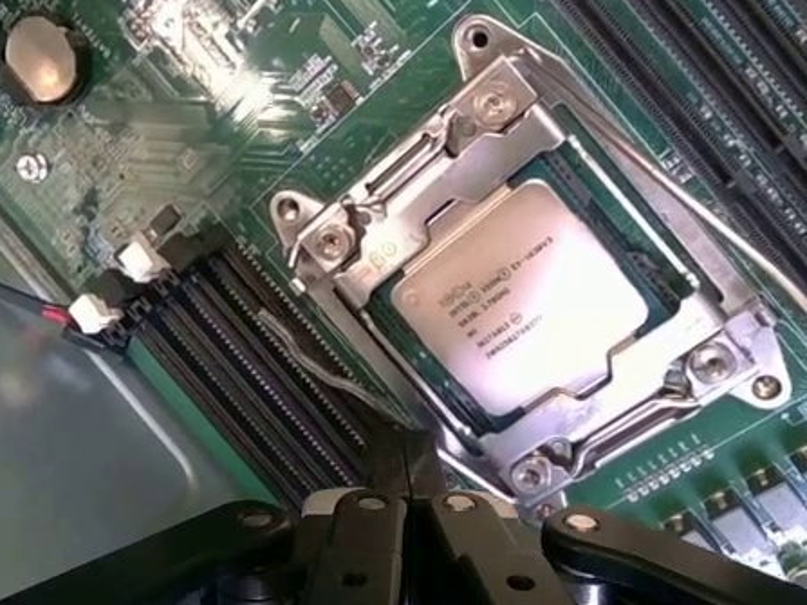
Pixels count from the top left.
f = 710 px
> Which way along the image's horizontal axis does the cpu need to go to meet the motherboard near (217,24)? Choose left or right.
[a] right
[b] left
b
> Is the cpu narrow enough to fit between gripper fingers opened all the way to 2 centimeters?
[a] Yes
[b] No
b
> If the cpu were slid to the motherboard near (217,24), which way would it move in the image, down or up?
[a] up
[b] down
a
